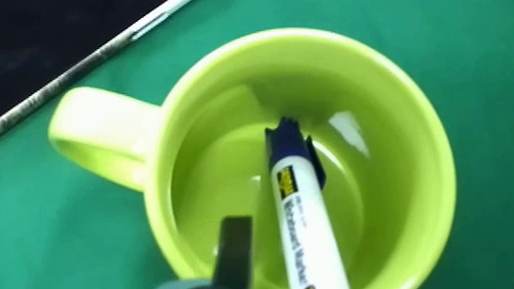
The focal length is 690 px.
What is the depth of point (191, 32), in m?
0.288
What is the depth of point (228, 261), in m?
0.138
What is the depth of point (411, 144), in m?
0.205
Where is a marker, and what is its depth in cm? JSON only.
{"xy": [317, 253], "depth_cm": 18.6}
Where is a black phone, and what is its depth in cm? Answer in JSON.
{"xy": [31, 0], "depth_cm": 27.8}
